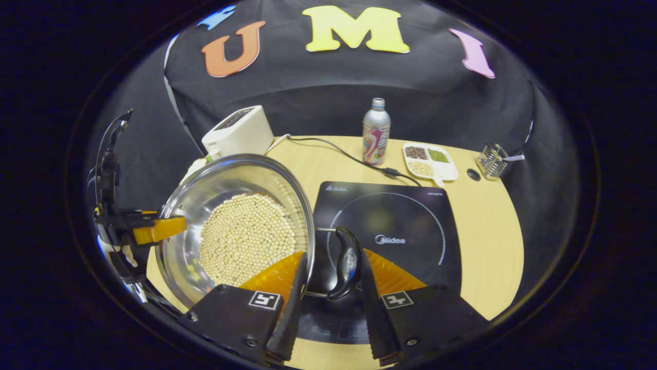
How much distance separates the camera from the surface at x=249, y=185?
23.9 cm
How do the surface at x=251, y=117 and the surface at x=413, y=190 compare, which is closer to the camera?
the surface at x=413, y=190
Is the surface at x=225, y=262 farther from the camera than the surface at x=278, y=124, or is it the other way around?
the surface at x=278, y=124
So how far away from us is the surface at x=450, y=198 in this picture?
33.4 cm
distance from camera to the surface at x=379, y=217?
28.5 cm
